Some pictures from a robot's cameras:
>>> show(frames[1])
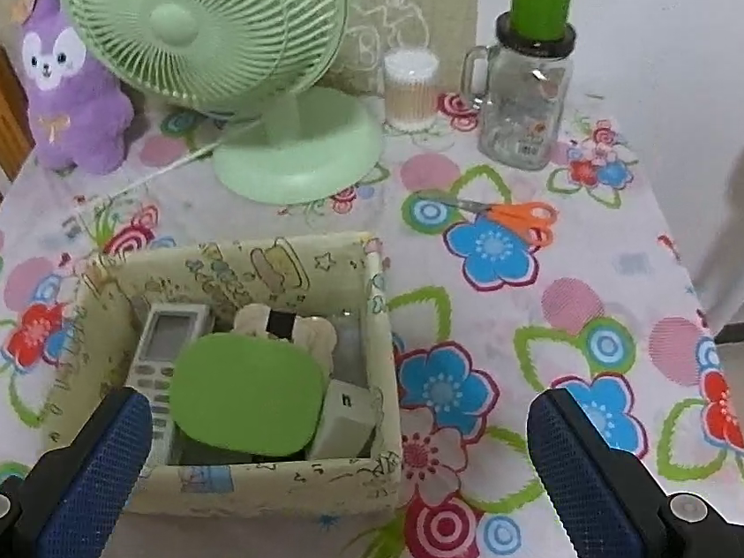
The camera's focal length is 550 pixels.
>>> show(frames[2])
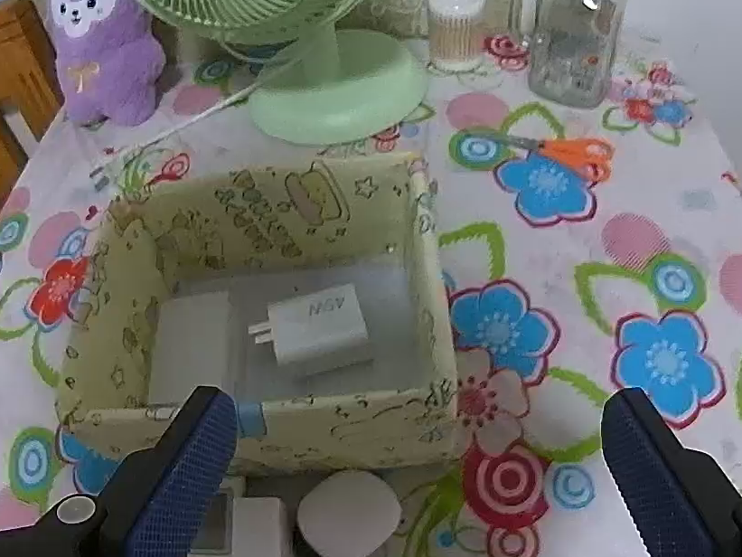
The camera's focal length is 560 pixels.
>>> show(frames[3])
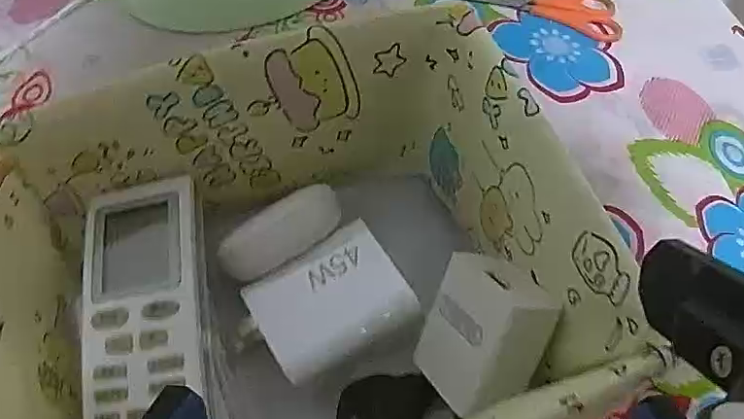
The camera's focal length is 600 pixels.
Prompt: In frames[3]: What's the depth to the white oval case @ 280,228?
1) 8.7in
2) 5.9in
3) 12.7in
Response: 1

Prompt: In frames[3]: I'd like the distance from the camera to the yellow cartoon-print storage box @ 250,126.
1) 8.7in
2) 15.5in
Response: 1

